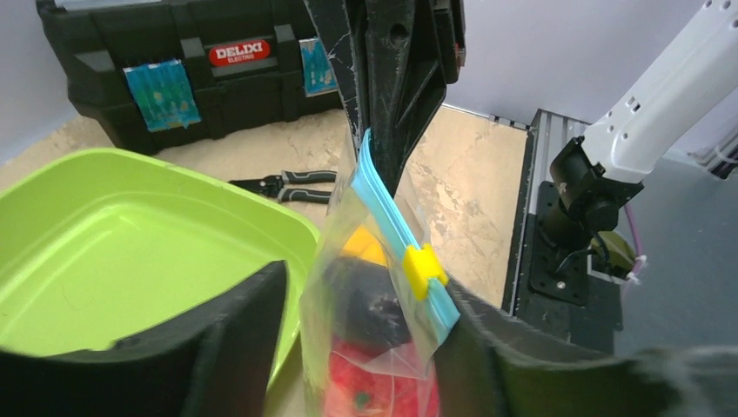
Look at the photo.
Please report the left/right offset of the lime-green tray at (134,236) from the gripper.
293 millimeters left
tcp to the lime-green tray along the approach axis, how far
About 206 millimeters
